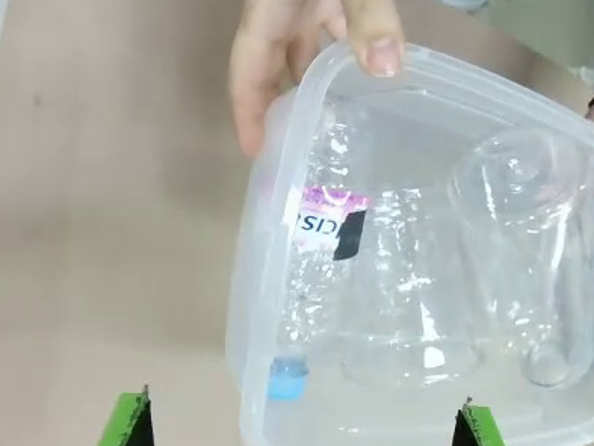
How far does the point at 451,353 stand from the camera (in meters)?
0.383

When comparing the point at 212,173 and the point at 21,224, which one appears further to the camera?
the point at 212,173

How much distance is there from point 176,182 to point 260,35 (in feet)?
0.525

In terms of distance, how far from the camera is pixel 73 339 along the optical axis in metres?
0.373

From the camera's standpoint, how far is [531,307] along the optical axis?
39.0 centimetres

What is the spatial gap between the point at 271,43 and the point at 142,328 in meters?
0.237

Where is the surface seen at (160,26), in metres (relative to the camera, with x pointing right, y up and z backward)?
(-0.096, 0.143, -0.371)

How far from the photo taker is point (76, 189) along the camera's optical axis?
0.362m

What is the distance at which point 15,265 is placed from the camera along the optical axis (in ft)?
1.148

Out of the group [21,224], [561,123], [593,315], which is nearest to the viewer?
[561,123]

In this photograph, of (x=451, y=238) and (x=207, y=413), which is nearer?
(x=451, y=238)

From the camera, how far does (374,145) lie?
343 millimetres

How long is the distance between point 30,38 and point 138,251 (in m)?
0.173

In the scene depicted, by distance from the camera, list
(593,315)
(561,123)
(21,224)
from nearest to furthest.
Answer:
(561,123) → (21,224) → (593,315)

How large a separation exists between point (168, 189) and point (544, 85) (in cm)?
40.4

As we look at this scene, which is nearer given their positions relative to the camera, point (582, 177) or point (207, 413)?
point (582, 177)

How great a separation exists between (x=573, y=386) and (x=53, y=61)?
45.8 cm

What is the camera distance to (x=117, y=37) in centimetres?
35.9

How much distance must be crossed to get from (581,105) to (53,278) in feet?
1.862

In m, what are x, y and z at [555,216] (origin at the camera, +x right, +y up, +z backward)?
(0.191, 0.008, -0.375)

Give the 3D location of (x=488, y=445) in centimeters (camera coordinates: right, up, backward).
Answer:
(4.8, -5.3, -12.1)

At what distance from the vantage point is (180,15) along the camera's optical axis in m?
0.375

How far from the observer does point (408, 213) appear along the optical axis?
369 mm
